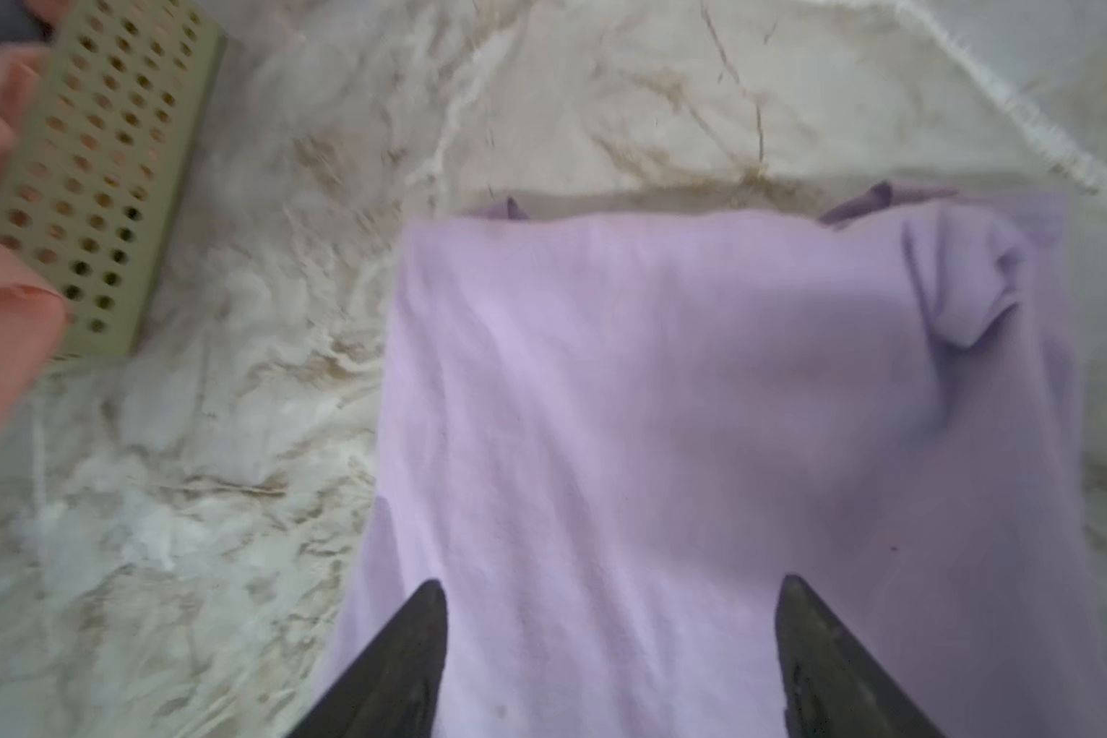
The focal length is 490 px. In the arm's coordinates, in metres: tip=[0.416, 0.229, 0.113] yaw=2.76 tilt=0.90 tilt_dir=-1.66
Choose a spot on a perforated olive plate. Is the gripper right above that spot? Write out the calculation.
Perforated olive plate: at (81, 207)
Spot straight below the gripper: (676, 577)
Error right in the picture ≈ -0.348 m
Error up in the picture ≈ 0.186 m
Picture right, in the arm's axes = (cos(yaw), sin(yaw)) = (cos(2.76), sin(2.76)) = (-0.928, 0.372)
Picture up, in the arm's axes = (-sin(yaw), cos(yaw)) = (-0.372, -0.928)
Move = error right × picture right + error up × picture up = -0.348 × (-0.928, 0.372) + 0.186 × (-0.372, -0.928) = (0.254, -0.302) m
Target = tip + move = (0.416, 0.229) + (0.254, -0.302) = (0.670, -0.073) m
Length of the move = √(0.254² + (-0.302)²) = 0.395 m
Lined up (within 0.02 m)? 0.395 ≥ 0.02, so no
